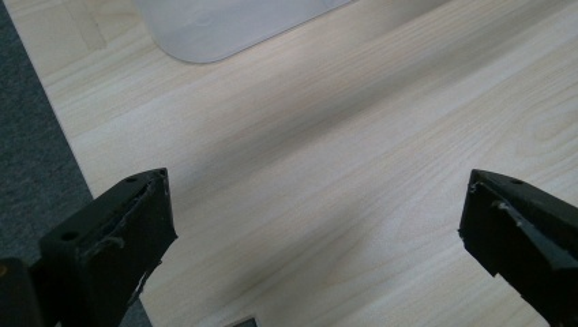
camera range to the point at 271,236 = 13.8 cm
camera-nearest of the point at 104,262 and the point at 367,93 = The point at 104,262
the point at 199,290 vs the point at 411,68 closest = The point at 199,290
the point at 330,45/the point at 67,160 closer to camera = The point at 330,45
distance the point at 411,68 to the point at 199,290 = 15.6 cm
